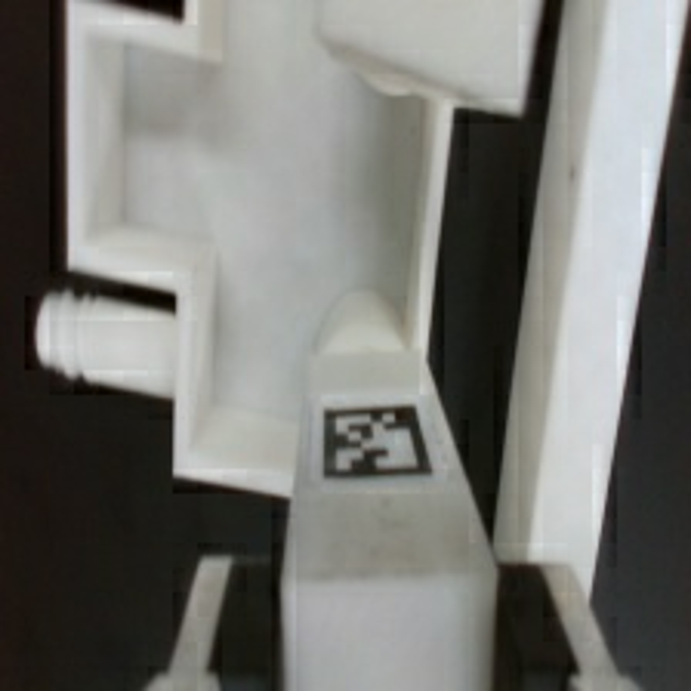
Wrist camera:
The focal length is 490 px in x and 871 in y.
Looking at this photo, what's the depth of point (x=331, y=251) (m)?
0.162

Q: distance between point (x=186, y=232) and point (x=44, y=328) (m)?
0.044

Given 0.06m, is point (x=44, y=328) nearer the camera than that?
No

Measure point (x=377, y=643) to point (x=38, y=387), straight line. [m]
0.155

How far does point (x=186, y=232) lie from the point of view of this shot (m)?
0.162

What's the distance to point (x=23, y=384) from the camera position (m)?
0.171

